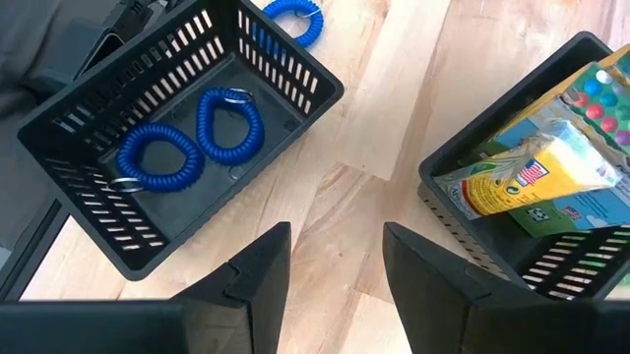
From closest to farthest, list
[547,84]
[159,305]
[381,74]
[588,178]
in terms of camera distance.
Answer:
[159,305], [588,178], [547,84], [381,74]

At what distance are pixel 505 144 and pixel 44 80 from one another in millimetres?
269

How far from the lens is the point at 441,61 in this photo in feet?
0.844

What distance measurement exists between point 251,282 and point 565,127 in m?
0.147

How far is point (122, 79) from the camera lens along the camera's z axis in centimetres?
19.6

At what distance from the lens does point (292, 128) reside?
23.4cm

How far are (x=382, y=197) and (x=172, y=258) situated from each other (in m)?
0.148

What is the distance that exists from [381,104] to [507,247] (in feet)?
0.444

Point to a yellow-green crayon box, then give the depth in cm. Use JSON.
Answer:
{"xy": [533, 177], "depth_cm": 14.5}

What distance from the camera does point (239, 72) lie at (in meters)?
0.243

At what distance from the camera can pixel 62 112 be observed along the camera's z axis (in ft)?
0.598

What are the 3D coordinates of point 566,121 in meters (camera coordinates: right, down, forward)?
(0.111, -0.025, 0.137)

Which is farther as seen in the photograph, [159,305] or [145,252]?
[145,252]

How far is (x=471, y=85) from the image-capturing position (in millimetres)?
253

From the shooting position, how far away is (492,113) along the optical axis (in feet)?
0.611

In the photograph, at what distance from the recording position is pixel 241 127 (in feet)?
0.763

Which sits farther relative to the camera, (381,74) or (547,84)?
(381,74)

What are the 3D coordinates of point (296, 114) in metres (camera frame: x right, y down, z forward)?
(-0.011, -0.048, 0.237)
